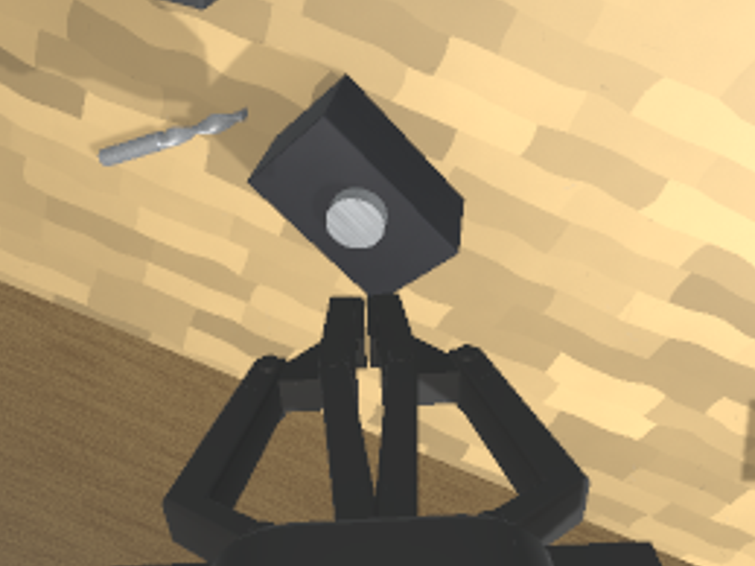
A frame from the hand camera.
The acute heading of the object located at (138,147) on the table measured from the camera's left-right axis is 20 degrees.
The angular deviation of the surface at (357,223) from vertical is 90 degrees.
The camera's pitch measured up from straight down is 40 degrees.
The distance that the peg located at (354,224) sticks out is 0.7 centimetres.
